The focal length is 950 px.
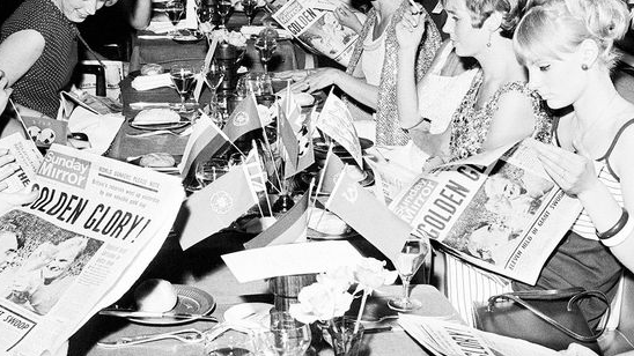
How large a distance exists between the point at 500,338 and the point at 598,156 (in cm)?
83

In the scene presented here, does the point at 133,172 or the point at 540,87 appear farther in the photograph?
the point at 540,87

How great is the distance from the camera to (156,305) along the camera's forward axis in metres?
1.92

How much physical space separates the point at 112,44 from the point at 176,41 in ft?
2.94

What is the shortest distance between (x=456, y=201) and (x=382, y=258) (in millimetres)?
231

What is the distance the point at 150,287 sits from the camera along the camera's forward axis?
1.96 metres

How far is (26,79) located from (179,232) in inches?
87.3

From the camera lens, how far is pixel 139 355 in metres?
1.75

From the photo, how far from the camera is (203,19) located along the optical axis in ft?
18.0

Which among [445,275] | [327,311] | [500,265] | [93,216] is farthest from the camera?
[445,275]

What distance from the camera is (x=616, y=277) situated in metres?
2.55

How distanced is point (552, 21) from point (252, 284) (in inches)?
39.8

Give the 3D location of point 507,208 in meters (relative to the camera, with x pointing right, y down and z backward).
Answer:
(0.46, 0.07, -2.31)

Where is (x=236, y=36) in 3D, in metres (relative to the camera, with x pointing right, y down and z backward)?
(-0.34, -0.60, -4.06)

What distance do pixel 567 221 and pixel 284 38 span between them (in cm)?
323

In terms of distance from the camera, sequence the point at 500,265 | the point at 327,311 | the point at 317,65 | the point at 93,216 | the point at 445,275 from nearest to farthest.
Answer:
the point at 327,311 → the point at 93,216 → the point at 500,265 → the point at 445,275 → the point at 317,65

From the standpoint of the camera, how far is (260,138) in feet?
10.0

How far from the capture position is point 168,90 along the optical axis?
4.12m

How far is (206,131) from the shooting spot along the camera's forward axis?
2.22 meters

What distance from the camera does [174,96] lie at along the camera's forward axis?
4012mm

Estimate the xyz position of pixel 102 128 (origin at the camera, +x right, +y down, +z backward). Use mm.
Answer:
(-772, -177, -3420)

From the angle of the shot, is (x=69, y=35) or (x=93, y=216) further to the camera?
(x=69, y=35)

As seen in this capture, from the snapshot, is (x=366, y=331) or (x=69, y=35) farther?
(x=69, y=35)
